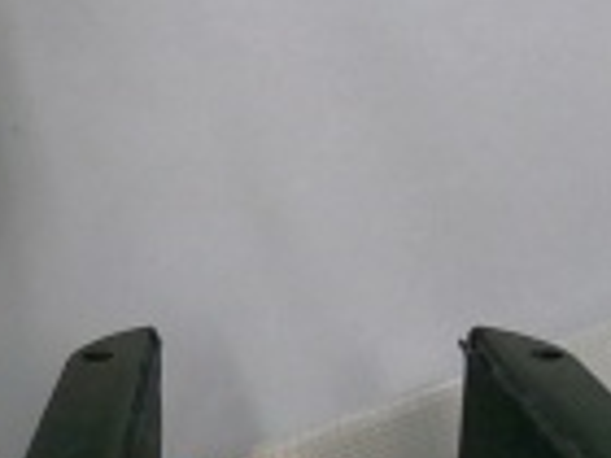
Q: Which is nearer to the camera, would you say: the surface at (181, 67) or the surface at (329, 333)?
(A) the surface at (181, 67)
(B) the surface at (329, 333)
A: B
Q: Depth to the surface at (591, 172), please.
(A) 212mm
(B) 313mm
(C) 143mm
(D) 462mm
A: C
Q: Can you tell me whether the surface at (154, 154) or the surface at (473, 412) is closer to the camera?
(A) the surface at (473, 412)
(B) the surface at (154, 154)
A: A
Q: Estimate, in the real 3D scene, the distance from the surface at (154, 154) to the surface at (473, 412).
(A) 49mm
(B) 32mm
(C) 76mm
A: C
Q: Report the depth value at the surface at (41, 359).
(A) 128mm
(B) 181mm
A: A
Q: What distance is the surface at (517, 272) from the camera at?
(A) 212mm
(B) 134mm
A: B
Q: Measure how far the surface at (517, 272) and the surface at (181, 67) are from each other.
(A) 44mm
(B) 91mm
(C) 63mm
(D) 31mm
A: C
